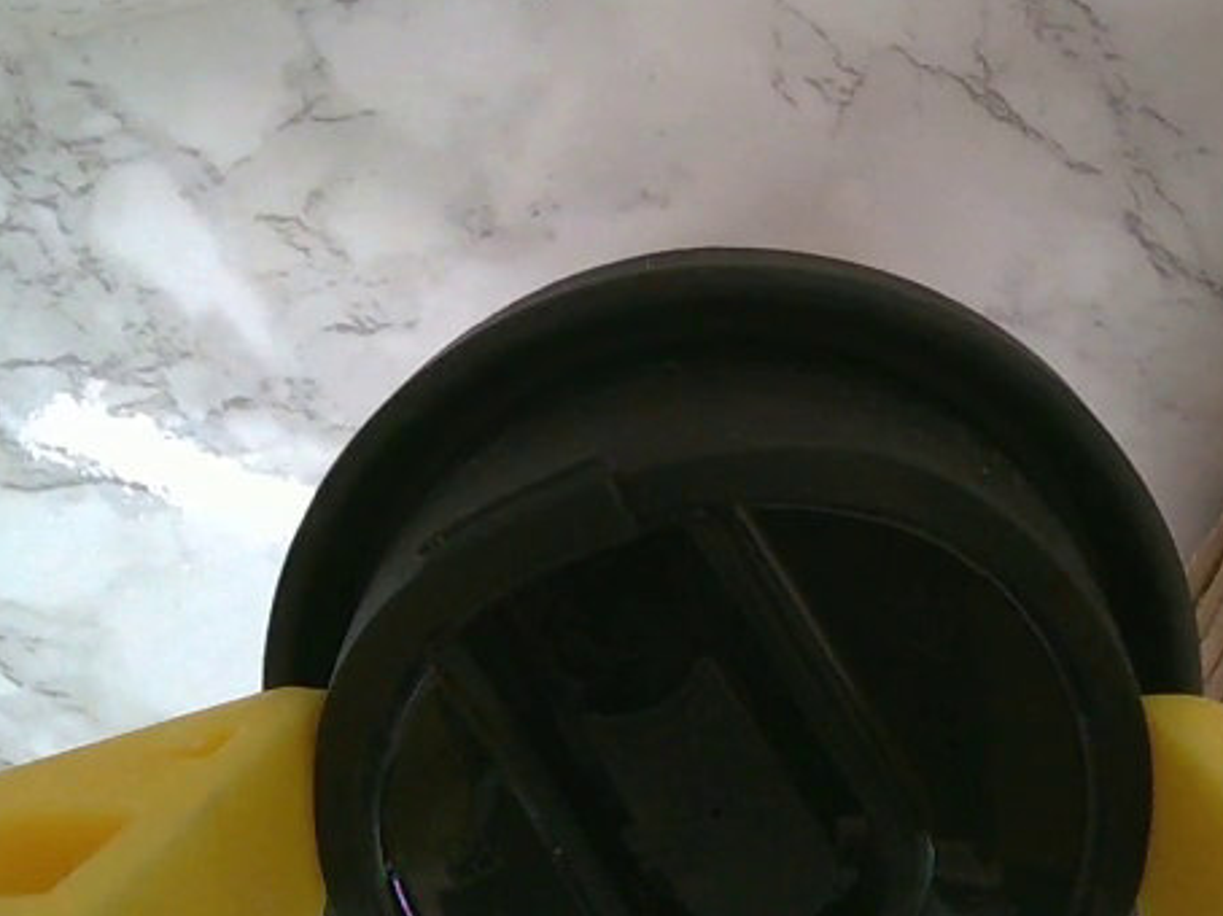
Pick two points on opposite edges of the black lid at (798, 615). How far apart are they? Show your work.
Real size ≈ 8.0 cm
Opposite edges: (273, 615), (1189, 615)
Size in pixels = 1189 - 273 = 916 px
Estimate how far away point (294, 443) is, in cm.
20.6
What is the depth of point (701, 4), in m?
0.198
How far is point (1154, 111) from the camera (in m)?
0.207
